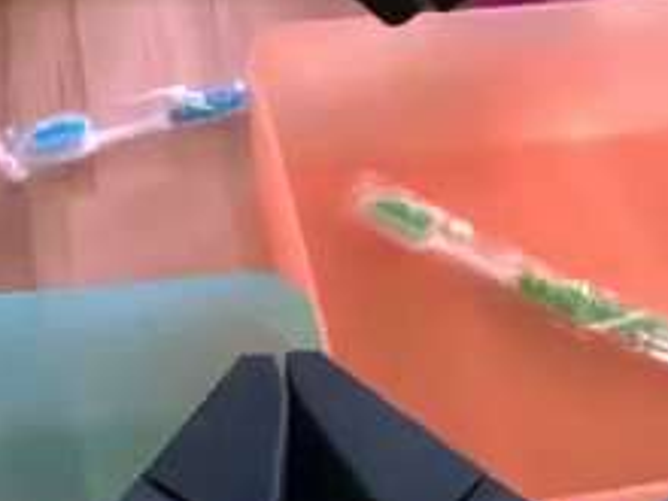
1. For this image, determine the depth of the point at x=113, y=223. I need it in millimeters. Roughly is fine. Format: JSON
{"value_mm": 368}
2. How long would a straight line from the point at x=569, y=356 to the point at x=113, y=223 be, in millimeters? Roughly is fine. Format: JSON
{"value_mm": 172}
3. So how far away from us is the point at x=426, y=317 in this picture, in millimeters? Roughly is fine. Format: JSON
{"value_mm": 364}
4. How much distance separates the camera from the point at x=183, y=201, in millimeters? Roughly is fine. Format: JSON
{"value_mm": 378}
